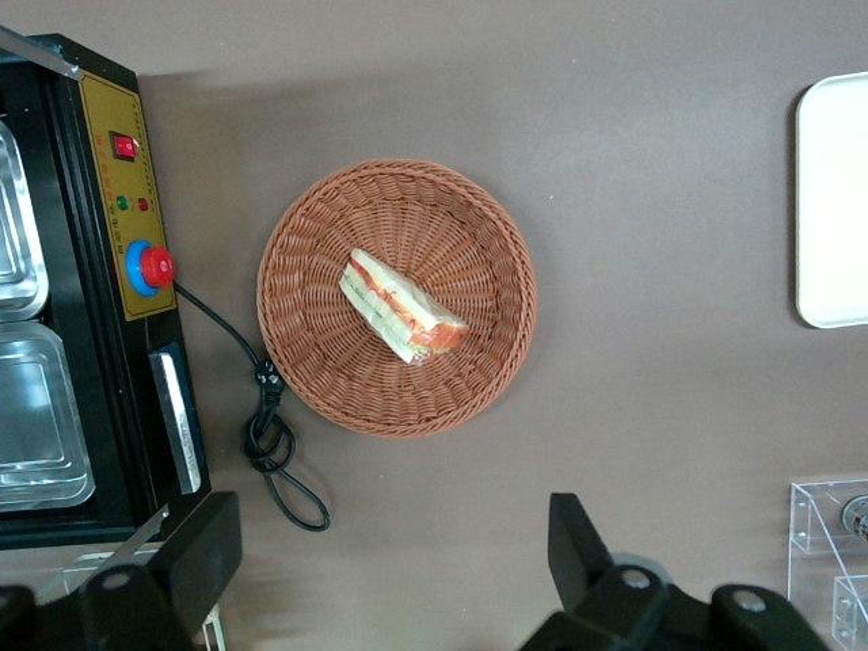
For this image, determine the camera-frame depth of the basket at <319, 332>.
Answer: Approximately 60.0 cm.
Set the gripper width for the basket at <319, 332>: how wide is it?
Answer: Probably around 28.9 cm.
